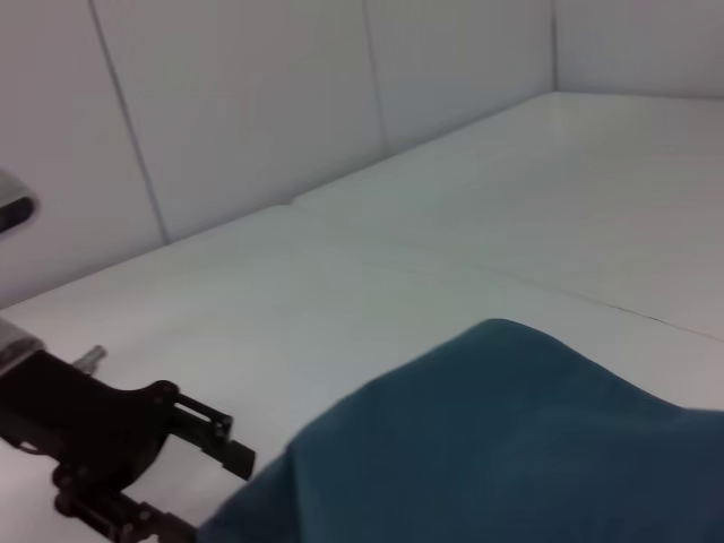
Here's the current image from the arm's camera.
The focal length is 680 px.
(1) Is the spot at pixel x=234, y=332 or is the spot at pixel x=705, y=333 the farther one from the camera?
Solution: the spot at pixel x=234, y=332
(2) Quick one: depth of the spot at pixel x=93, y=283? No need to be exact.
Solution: 0.85 m
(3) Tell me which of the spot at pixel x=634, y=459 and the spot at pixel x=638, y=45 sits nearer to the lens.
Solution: the spot at pixel x=634, y=459
